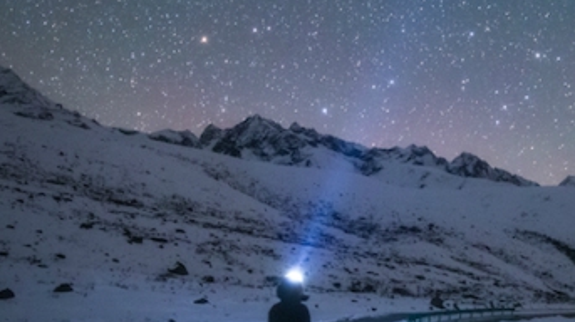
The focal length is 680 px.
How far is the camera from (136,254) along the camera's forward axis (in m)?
46.8

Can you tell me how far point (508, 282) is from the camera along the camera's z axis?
69132 millimetres

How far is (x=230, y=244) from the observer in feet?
190

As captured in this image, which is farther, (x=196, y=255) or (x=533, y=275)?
(x=533, y=275)

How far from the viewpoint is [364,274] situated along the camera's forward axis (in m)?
57.5

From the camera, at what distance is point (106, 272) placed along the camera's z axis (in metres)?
40.0

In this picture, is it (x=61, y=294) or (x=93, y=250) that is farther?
(x=93, y=250)

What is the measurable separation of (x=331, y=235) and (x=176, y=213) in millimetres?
17756

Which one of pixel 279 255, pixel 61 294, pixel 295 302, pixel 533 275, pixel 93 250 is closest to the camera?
pixel 295 302

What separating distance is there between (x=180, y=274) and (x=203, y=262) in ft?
16.7

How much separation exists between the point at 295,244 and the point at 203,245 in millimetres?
14539

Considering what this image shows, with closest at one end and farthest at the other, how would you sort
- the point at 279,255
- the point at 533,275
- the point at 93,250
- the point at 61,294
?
the point at 61,294 → the point at 93,250 → the point at 279,255 → the point at 533,275

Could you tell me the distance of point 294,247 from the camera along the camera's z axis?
212 feet

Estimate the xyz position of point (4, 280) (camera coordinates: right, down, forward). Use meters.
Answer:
(-12.00, 5.14, 32.00)

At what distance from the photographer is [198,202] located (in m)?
80.5

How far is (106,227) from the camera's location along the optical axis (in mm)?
54509

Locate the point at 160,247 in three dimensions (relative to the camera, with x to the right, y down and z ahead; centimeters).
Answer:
(-865, 601, 5001)

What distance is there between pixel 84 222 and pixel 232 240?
466 inches

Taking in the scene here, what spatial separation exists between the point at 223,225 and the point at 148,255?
23.2 meters

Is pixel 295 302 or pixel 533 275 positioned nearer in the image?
pixel 295 302

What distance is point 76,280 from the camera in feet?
117

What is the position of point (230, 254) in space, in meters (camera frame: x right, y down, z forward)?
(-4.10, 7.07, 53.56)

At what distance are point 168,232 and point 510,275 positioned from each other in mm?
38188
